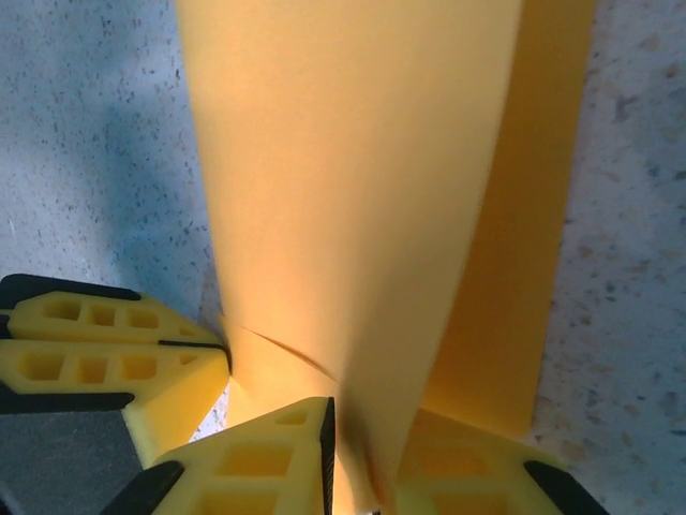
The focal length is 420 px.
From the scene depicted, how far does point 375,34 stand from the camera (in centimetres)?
8.3

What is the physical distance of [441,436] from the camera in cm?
7.1

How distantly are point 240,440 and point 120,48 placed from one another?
144 millimetres

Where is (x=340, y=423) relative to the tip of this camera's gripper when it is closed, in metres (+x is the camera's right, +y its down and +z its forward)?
(-0.002, 0.006, 0.013)

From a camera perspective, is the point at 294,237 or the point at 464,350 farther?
the point at 294,237

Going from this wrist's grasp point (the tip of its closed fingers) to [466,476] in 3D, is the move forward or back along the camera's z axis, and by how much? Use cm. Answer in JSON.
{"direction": "back", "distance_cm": 3.4}

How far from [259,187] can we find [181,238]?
5.0cm

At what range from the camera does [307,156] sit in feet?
0.336

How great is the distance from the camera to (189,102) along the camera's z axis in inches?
5.04

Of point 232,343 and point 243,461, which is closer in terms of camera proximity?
point 243,461

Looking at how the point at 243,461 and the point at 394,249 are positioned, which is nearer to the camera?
the point at 243,461

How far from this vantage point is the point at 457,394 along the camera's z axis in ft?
0.296

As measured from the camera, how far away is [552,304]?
2.93 inches

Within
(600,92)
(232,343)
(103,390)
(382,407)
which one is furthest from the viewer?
(232,343)

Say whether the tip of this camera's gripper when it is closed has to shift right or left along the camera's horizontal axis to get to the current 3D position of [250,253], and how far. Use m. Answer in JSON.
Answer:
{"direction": "left", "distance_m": 0.029}

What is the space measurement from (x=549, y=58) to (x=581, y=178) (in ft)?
0.064

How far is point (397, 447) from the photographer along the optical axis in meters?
0.066

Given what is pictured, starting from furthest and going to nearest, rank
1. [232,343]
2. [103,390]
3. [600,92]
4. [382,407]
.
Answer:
[232,343] → [103,390] → [382,407] → [600,92]

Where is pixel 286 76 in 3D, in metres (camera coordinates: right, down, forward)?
(-0.014, -0.045, 0.101)

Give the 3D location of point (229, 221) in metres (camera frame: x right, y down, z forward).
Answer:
(-0.035, -0.012, 0.128)

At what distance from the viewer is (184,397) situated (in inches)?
4.89

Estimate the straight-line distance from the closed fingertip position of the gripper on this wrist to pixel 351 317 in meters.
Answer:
0.024

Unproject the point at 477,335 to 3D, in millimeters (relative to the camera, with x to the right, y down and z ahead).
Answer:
(27, 15, 84)

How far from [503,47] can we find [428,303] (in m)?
0.050

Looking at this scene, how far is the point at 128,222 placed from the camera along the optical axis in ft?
0.571

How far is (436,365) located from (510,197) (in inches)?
1.54

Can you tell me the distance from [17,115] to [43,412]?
0.207 m
